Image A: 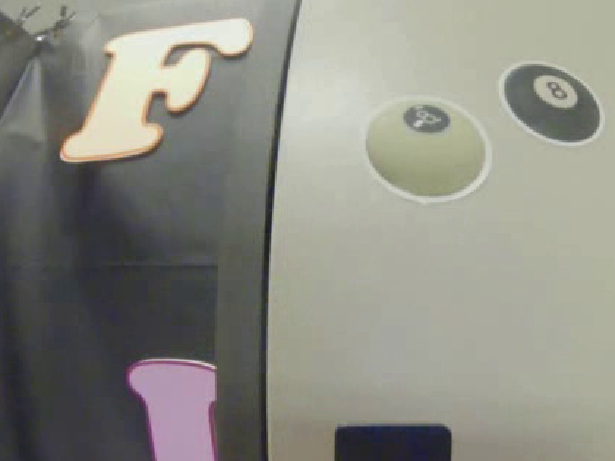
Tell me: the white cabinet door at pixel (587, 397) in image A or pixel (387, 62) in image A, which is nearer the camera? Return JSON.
{"result": "white cabinet door at pixel (587, 397) in image A"}

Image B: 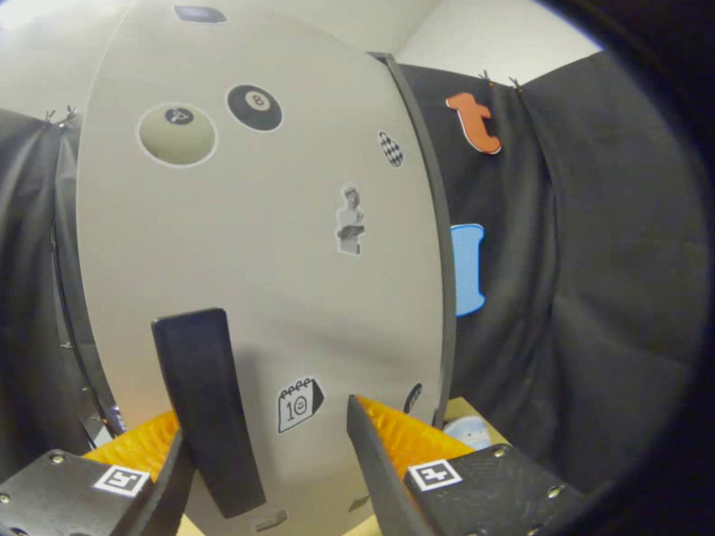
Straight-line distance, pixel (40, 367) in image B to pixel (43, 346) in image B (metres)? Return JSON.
{"result_m": 0.082}

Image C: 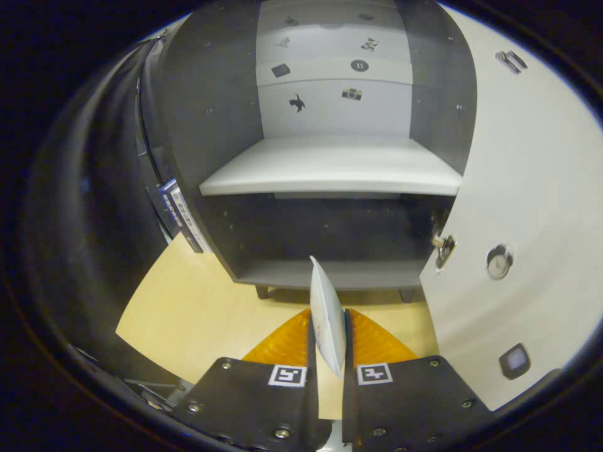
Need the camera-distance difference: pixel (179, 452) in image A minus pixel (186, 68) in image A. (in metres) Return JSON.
{"result_m": -0.239}

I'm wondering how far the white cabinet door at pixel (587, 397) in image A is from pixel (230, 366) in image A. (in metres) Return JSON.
{"result_m": 0.121}

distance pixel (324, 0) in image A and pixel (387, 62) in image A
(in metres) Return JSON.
{"result_m": 0.054}

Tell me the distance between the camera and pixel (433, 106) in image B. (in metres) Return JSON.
{"result_m": 0.871}

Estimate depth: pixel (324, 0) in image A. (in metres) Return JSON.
{"result_m": 0.198}

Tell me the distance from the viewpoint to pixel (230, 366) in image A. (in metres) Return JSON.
{"result_m": 0.144}

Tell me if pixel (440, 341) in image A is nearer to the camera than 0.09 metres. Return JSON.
{"result": false}

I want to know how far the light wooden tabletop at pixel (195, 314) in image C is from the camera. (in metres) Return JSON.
{"result_m": 0.418}

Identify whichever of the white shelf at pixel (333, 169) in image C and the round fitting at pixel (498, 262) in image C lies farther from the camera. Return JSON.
{"result": "white shelf"}

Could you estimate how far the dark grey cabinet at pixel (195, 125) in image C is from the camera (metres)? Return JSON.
{"result_m": 0.218}

